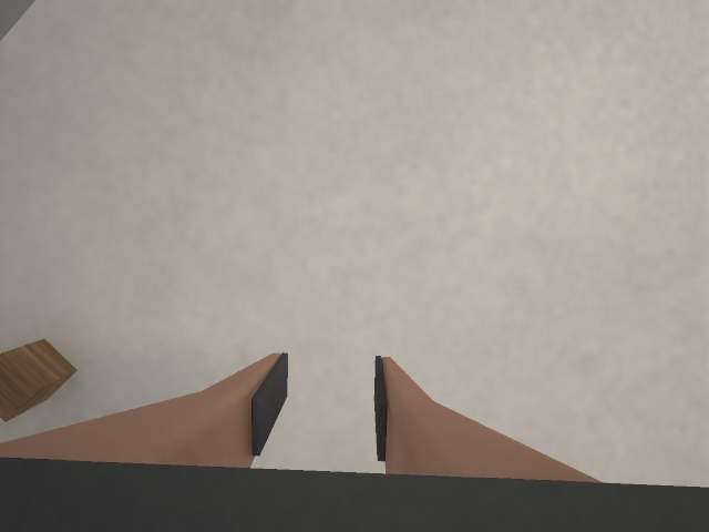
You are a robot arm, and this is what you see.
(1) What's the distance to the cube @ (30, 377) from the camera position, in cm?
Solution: 18.2 centimeters.
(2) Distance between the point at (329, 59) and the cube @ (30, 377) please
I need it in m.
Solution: 0.220 meters.
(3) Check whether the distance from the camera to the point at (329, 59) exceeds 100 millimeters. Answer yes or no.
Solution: Yes.
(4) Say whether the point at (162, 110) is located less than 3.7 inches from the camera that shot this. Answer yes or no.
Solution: No.
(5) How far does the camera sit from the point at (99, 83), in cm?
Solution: 19.3 centimeters.
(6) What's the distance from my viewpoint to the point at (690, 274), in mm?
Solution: 201 millimeters.
